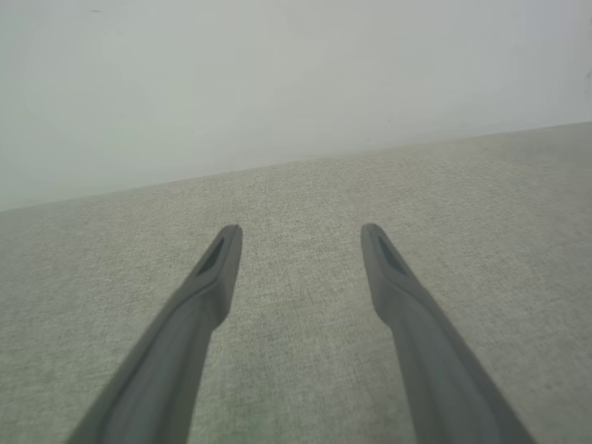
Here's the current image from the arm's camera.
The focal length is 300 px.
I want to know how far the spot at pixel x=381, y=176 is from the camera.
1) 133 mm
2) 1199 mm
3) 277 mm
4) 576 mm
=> 3
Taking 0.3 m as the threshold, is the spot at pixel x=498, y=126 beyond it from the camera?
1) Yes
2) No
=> 1
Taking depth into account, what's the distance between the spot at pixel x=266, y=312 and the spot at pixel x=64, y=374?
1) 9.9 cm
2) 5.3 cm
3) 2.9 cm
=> 1
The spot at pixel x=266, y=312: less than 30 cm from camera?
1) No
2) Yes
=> 2
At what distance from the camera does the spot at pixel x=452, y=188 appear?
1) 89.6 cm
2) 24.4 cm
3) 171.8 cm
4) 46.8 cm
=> 2
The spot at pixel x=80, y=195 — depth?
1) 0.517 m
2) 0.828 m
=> 1
